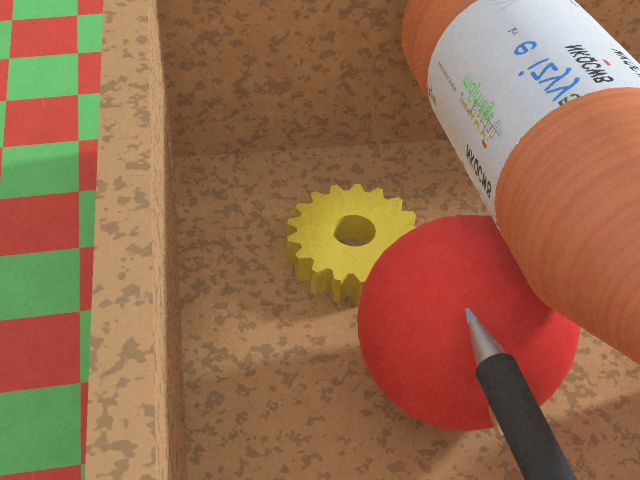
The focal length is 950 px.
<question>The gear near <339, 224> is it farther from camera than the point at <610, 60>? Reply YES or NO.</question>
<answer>YES.</answer>
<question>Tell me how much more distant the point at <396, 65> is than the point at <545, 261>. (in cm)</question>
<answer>15.2</answer>
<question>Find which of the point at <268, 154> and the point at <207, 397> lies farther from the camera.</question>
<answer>point at <268, 154></answer>
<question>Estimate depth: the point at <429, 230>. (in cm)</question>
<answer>29.4</answer>
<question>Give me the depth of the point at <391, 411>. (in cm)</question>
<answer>32.5</answer>
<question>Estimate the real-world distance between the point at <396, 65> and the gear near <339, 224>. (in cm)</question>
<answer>7.1</answer>
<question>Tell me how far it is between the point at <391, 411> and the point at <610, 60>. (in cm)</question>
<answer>13.7</answer>
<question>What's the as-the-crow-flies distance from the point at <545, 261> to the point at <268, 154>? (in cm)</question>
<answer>19.7</answer>
